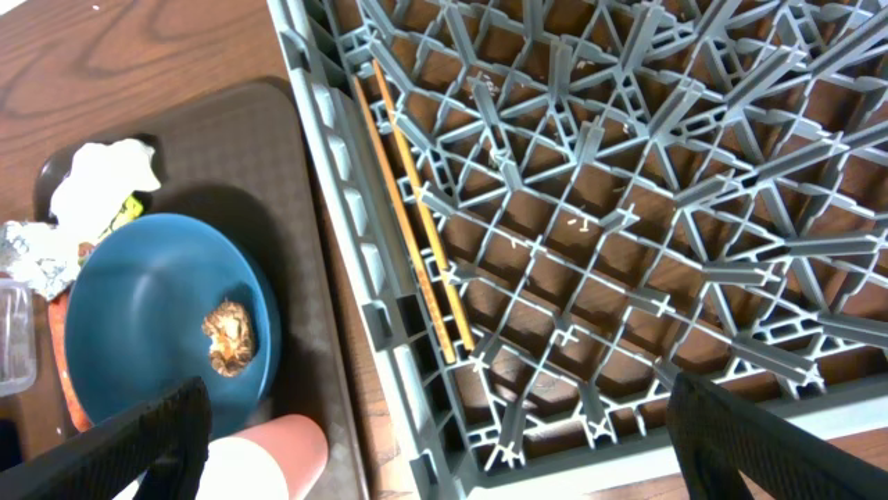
Tell me the sideways offset of the bowl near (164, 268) relative to the end effector. Roughly is fine.
=> Left by 10 in.
What is the Euclidean distance from the gripper fingertips to the wooden stick near (439, 252)? Roughly is fine.
=> 10 in.
How far is the bowl beyond where the jaws currently end, along the gripper axis? Roughly is fine.
=> 12 in.
